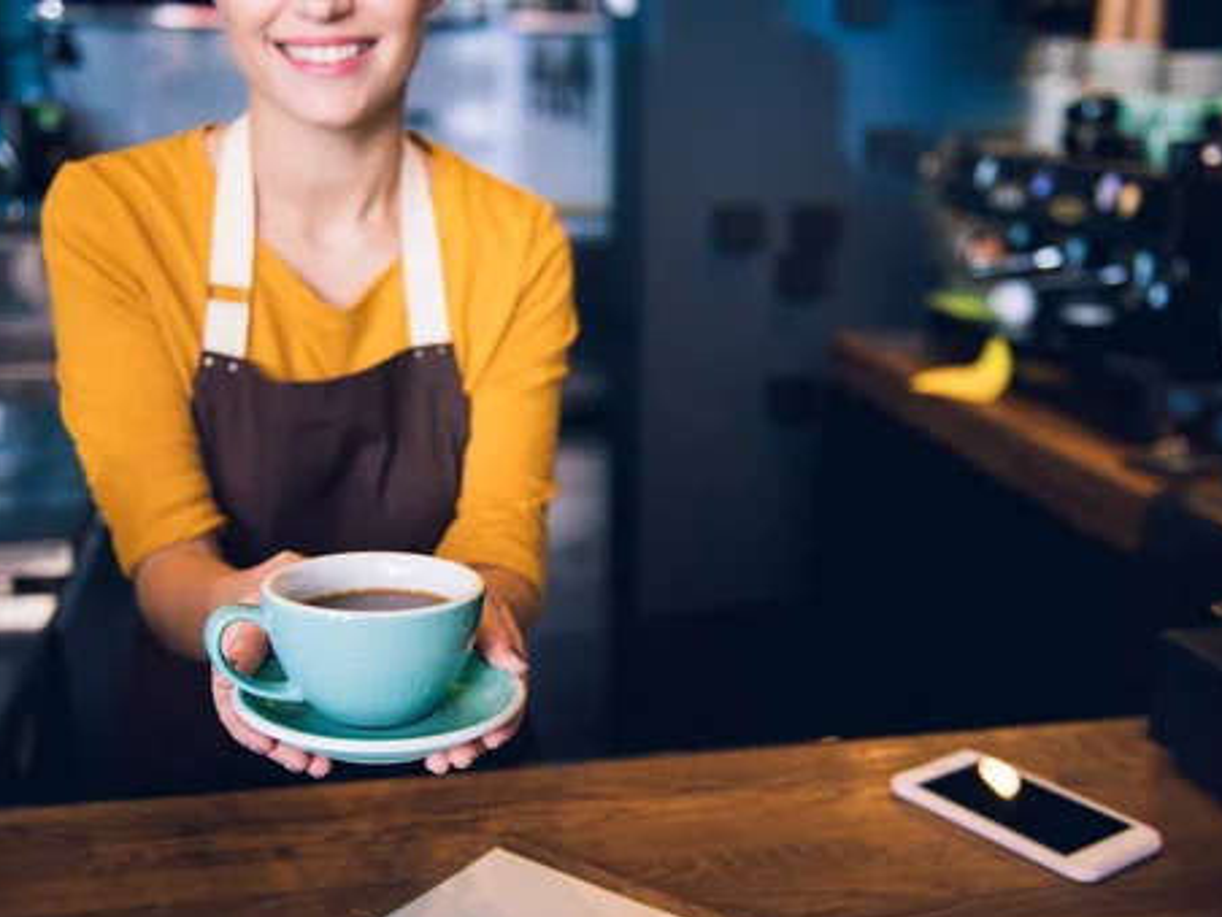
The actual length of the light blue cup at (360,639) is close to 132 mm.
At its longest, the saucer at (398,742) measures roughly 134 mm.
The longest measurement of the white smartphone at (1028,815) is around 145 mm.
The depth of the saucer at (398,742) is 1093 mm.
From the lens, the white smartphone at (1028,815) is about 1266 mm away.
